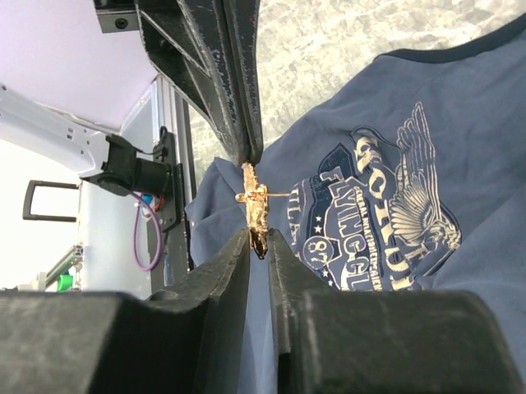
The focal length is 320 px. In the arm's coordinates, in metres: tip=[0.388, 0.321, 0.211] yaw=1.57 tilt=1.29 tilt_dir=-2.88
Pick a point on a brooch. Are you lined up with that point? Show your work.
Brooch: at (256, 209)
Spot straight below the gripper: (406, 264)
Gap right in the picture ~ 0.014 m (measured in the arm's xy plane; from this camera angle, the point appears left of the landing spot)
Gap up in the picture ~ 0.006 m
Picture right, in the arm's axes = (cos(yaw), sin(yaw)) = (cos(1.57), sin(1.57)) = (0.001, 1.000)
Picture up, in the arm's axes = (-sin(yaw), cos(yaw)) = (-1.000, 0.001)
Move = gap right * picture right + gap up * picture up = 0.014 * (0.001, 1.000) + 0.006 * (-1.000, 0.001) = (-0.006, 0.014) m
Goal = tip + move = (0.388, 0.321) + (-0.006, 0.014) = (0.382, 0.335) m
Distance to move = sqrt((-0.006)**2 + 0.014**2) = 0.015 m
Lined up (within 0.02 m)? 0.015 < 0.02, so yes
